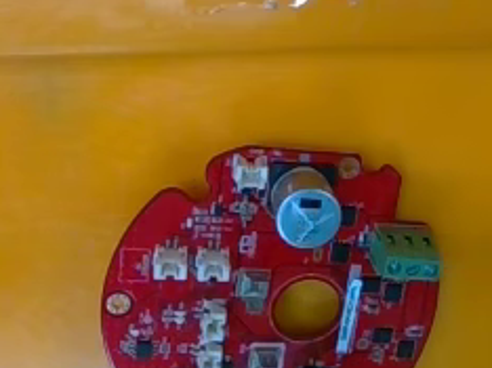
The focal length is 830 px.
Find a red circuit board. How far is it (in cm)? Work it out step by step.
Location: (148, 333)
Edges: (108, 350), (368, 260)
Span in pixels = sqrt((368 - 108)**2 + (350 - 260)**2) = 275 px
Actual span ~ 7.4 cm
Distance from the camera = focal length * actual span / span in pixels = 830 * 7.4 / 275 = 22.3 cm
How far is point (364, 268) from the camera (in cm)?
22.7
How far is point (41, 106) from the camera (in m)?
0.216
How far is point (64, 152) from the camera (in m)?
0.220
